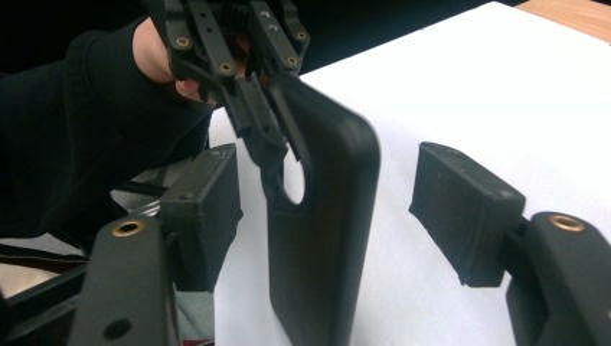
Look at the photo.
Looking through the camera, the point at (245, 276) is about 28.9 cm away.
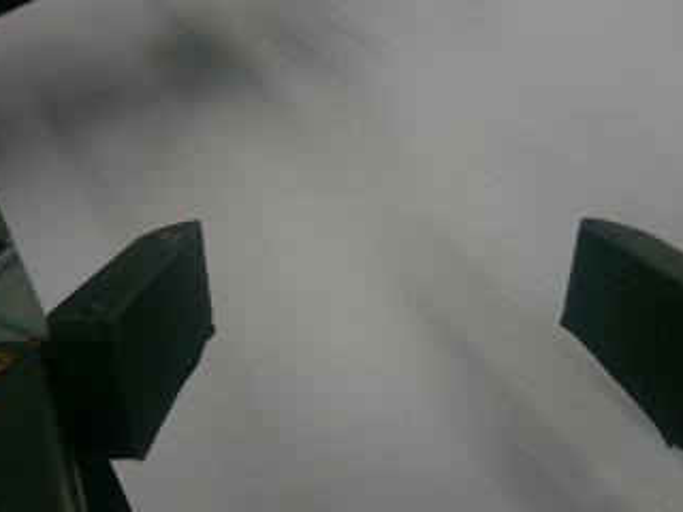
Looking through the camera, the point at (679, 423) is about 7.1 cm away.
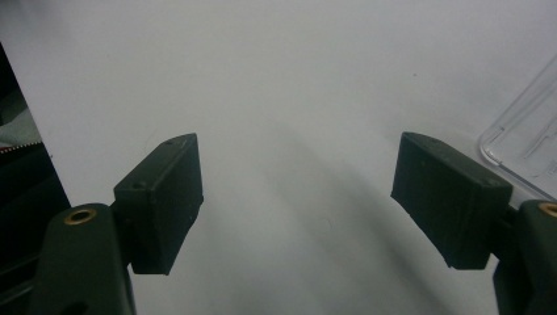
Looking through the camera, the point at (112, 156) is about 17.3 cm away.
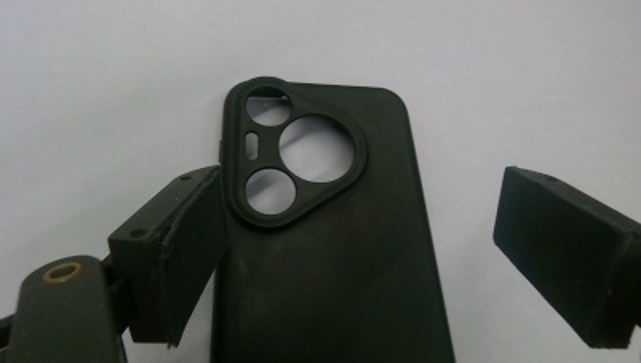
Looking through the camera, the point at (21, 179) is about 12.3 cm away.
